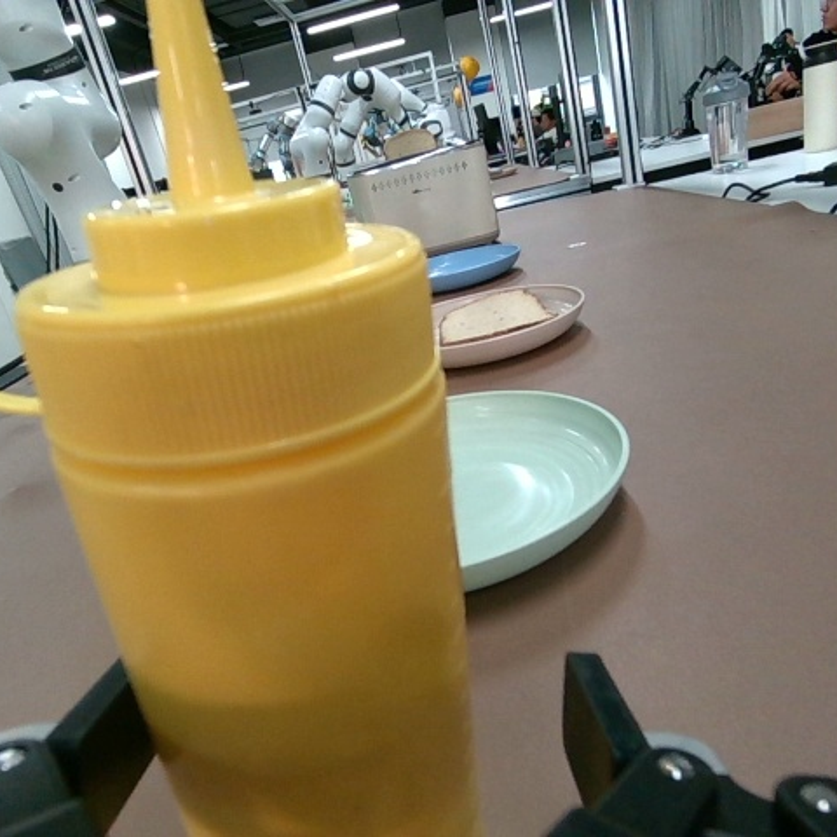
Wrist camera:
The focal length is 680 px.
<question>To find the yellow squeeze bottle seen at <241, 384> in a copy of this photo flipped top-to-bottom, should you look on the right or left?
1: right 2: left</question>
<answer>2</answer>
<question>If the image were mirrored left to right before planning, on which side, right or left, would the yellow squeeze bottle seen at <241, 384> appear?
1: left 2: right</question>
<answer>2</answer>
